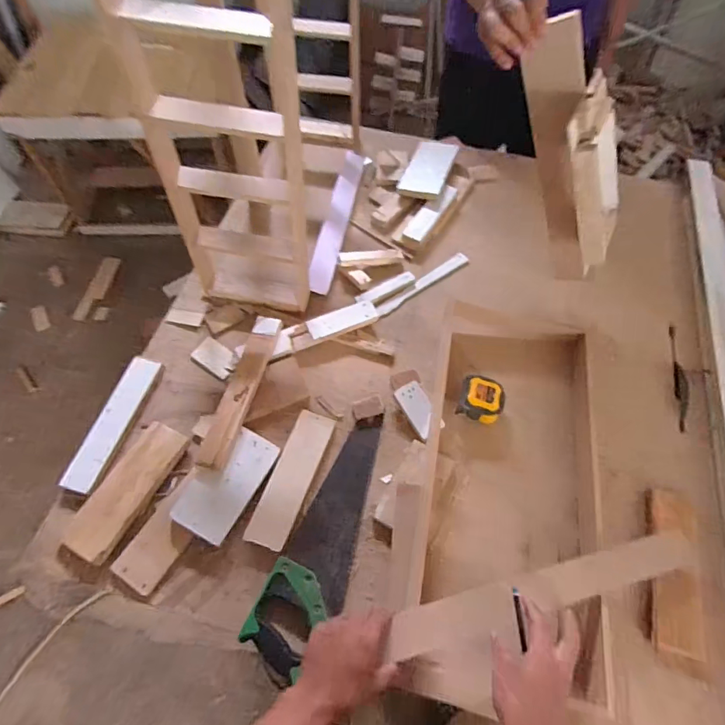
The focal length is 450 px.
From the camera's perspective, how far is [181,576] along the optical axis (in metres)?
0.68

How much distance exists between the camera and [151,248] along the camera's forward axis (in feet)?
6.22

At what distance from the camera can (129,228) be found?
6.610 ft

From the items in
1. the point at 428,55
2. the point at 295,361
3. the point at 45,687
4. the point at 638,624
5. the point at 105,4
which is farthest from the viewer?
the point at 428,55

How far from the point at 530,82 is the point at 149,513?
2.969 feet

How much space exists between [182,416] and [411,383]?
429 mm

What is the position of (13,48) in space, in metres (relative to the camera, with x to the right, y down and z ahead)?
(-1.484, -1.335, 1.899)

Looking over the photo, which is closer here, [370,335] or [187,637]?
[370,335]

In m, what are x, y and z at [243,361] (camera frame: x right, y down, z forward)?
(-0.220, -0.002, 0.823)

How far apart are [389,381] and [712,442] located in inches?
22.55

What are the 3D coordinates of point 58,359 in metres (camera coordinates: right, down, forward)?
(-1.154, -0.010, 1.695)

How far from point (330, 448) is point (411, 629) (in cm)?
30.4

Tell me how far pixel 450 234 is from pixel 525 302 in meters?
0.25

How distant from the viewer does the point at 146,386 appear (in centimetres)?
82.1

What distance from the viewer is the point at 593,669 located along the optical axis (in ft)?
2.03

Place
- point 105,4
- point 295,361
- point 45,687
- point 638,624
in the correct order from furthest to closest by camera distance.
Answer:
point 45,687
point 295,361
point 638,624
point 105,4

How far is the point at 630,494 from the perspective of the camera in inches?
29.05

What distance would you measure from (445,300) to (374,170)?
1.345 ft

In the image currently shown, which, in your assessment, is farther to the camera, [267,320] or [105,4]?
[267,320]

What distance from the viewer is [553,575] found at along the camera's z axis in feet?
2.22

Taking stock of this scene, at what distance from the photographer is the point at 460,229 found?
3.458 ft

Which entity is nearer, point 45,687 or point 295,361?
point 295,361

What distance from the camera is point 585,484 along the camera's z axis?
756mm
